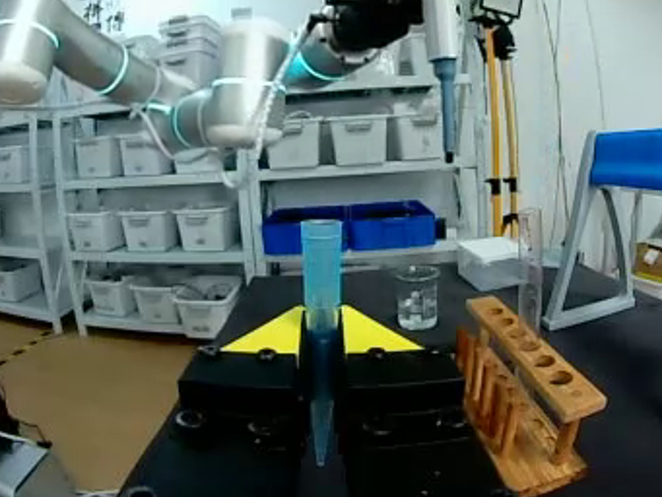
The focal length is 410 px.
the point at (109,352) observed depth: 202 cm
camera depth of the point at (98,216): 201 cm
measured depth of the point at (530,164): 248 cm
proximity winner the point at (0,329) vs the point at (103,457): The point at (103,457)
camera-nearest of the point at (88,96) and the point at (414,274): The point at (414,274)
